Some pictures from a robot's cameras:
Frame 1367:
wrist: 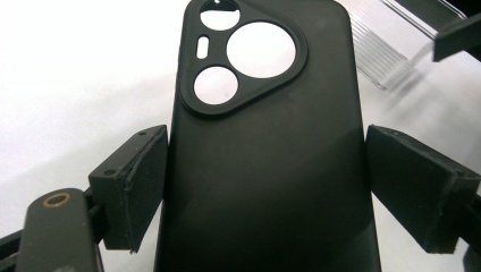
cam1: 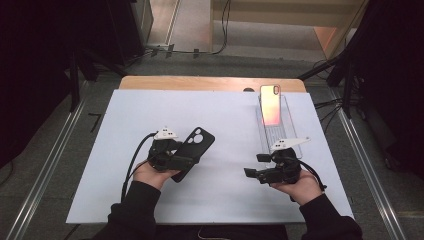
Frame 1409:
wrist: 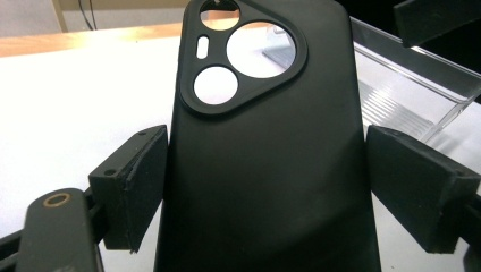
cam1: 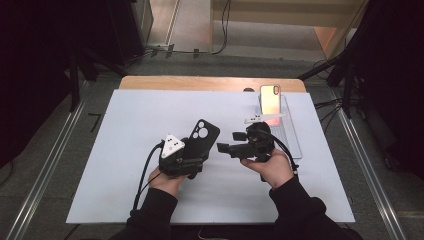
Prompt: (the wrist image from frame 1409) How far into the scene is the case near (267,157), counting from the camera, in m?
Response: 0.08 m.

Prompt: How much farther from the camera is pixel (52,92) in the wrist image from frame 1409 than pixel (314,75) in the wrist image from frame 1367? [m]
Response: 0.15 m.

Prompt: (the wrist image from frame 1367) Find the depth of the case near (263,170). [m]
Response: 0.08 m.

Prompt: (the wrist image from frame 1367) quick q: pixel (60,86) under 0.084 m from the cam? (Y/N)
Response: N.

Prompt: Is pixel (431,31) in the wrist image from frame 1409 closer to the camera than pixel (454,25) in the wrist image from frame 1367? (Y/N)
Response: Y.

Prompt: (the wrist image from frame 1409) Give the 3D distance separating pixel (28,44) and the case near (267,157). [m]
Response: 0.42 m.

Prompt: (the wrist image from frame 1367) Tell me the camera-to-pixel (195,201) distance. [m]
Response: 0.08 m.

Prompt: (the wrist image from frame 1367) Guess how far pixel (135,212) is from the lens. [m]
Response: 0.06 m.

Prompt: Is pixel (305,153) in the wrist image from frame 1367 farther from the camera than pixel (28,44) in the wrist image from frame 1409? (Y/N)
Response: N.

